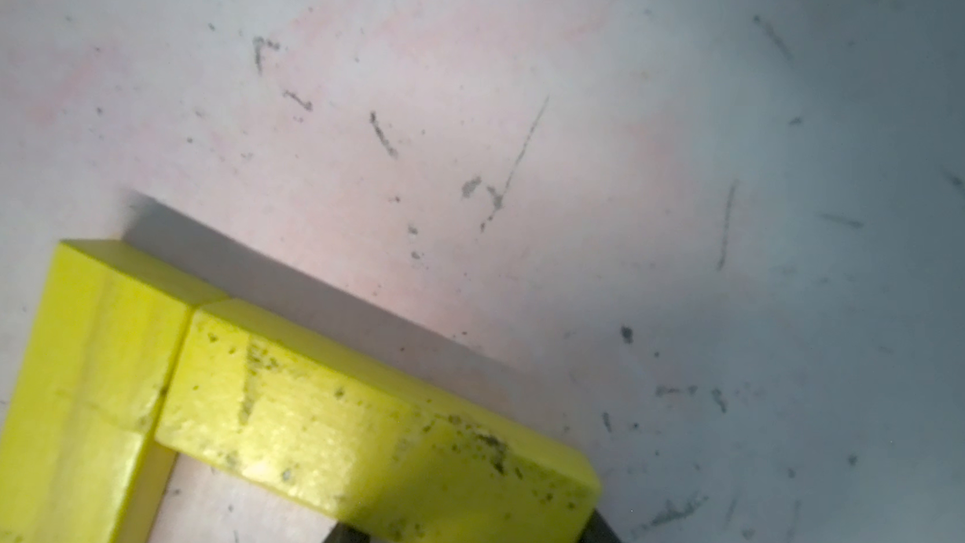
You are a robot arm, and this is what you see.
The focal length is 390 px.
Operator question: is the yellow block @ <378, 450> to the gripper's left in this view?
Yes
